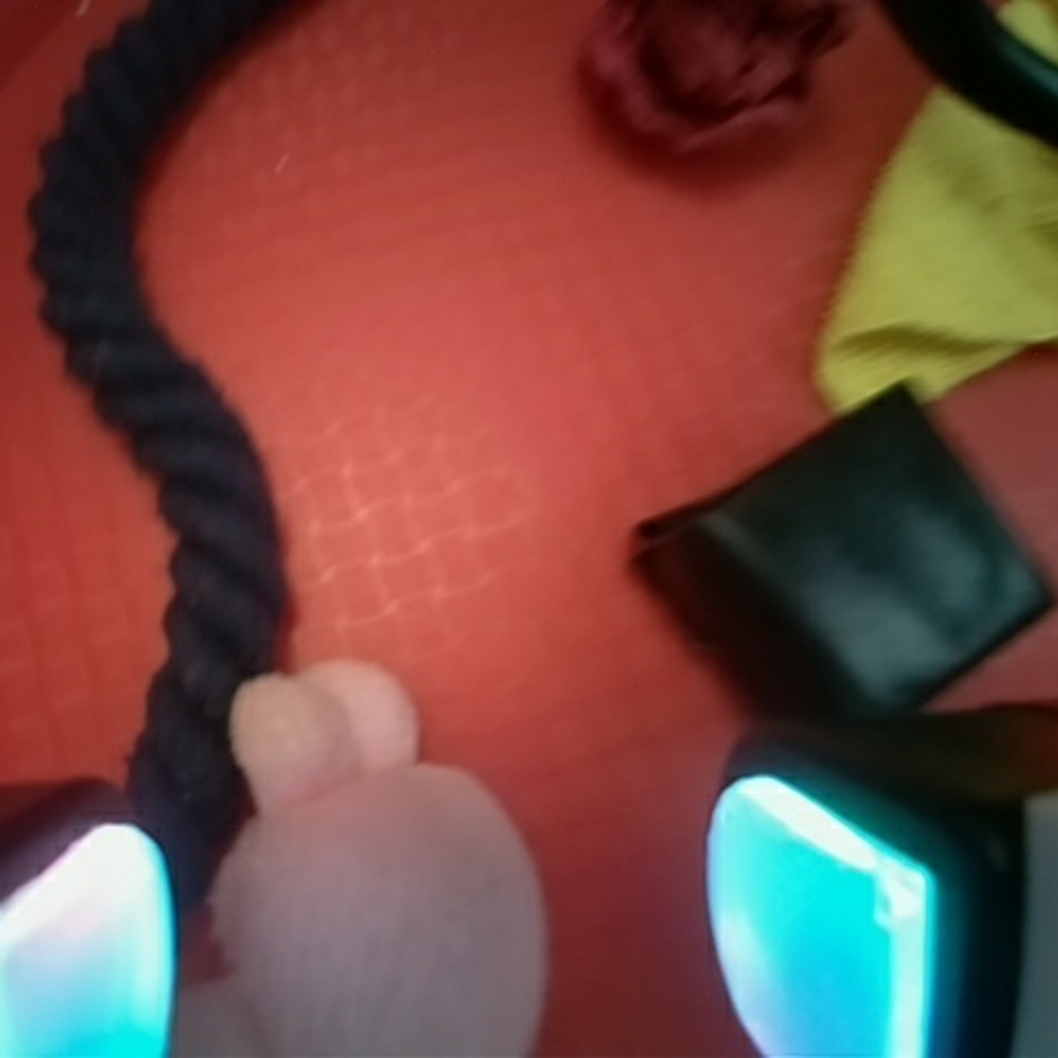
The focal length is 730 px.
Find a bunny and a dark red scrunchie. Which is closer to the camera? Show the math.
Bunny: at (380, 904), depth ≈ 8.4 cm
Dark red scrunchie: at (710, 67), depth ≈ 11.3 cm
Depths: 8.4 < 11.3
Closer: bunny
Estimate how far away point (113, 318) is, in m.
0.11
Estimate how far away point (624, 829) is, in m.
0.11
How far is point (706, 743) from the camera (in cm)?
11.1
